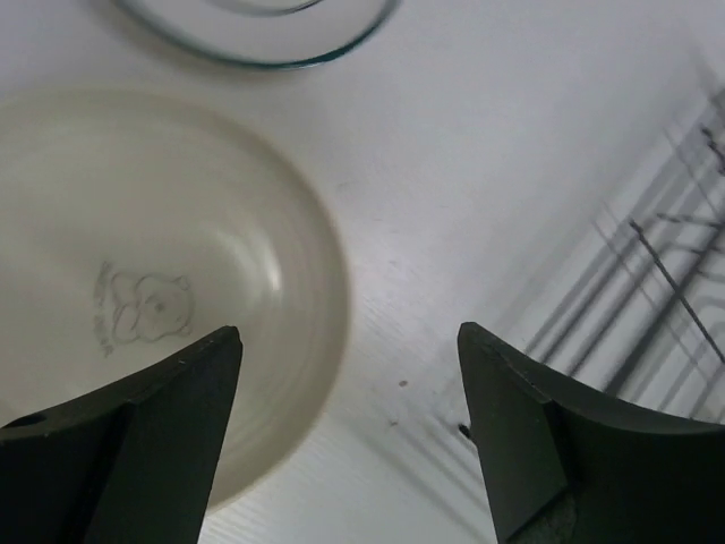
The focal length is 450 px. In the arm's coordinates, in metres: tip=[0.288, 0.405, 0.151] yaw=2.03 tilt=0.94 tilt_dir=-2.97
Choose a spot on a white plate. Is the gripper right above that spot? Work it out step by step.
White plate: pixel (156, 227)
Spot straight below the gripper: (289, 314)
Error right in the image ~ -0.066 m
Error up in the image ~ 0.045 m
Image right, in the arm's axes = (cos(yaw), sin(yaw)) = (cos(2.03), sin(2.03)) = (-0.443, 0.896)
Image up, in the arm's axes = (-sin(yaw), cos(yaw)) = (-0.896, -0.443)
Move = error right * image right + error up * image up = -0.066 * (-0.443, 0.896) + 0.045 * (-0.896, -0.443) = (-0.011, -0.079) m
Target = tip + move = (0.288, 0.405) + (-0.011, -0.079) = (0.277, 0.326) m
Distance to move = sqrt((-0.011)**2 + (-0.079)**2) = 0.080 m
Lined up (within 0.02 m)? 0.080 >= 0.02, so no
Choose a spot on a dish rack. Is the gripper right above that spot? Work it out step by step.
Dish rack: pixel (636, 328)
Spot straight below the gripper: (289, 314)
Error right in the image ~ 0.278 m
Error up in the image ~ -0.024 m
Image right, in the arm's axes = (cos(yaw), sin(yaw)) = (cos(2.03), sin(2.03)) = (-0.443, 0.896)
Image up, in the arm's axes = (-sin(yaw), cos(yaw)) = (-0.896, -0.443)
Move = error right * image right + error up * image up = 0.278 * (-0.443, 0.896) + (-0.024) * (-0.896, -0.443) = (-0.102, 0.260) m
Target = tip + move = (0.288, 0.405) + (-0.102, 0.260) = (0.186, 0.665) m
Distance to move = sqrt((-0.102)**2 + 0.260**2) = 0.279 m
Lined up (within 0.02 m)? 0.279 >= 0.02, so no
